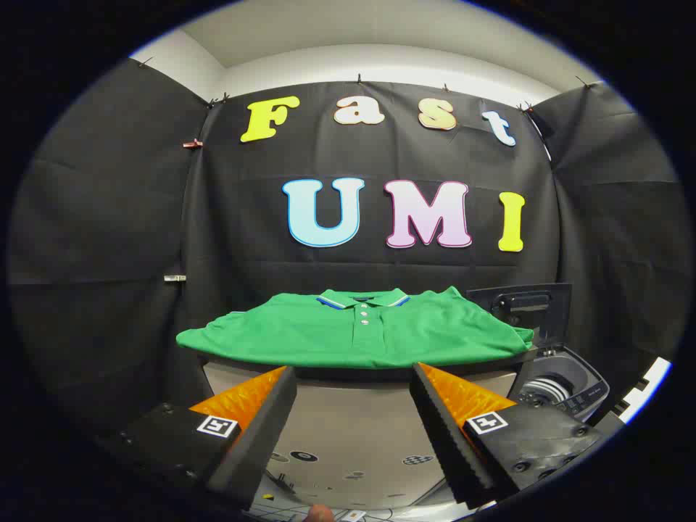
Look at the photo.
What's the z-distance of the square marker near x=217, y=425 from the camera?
5.9 cm
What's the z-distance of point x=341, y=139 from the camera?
90.6 cm
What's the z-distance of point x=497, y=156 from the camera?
88.5 cm
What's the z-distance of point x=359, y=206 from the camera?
91.7 cm
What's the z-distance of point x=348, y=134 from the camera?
90.4 cm
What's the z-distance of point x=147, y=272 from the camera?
68.9 cm
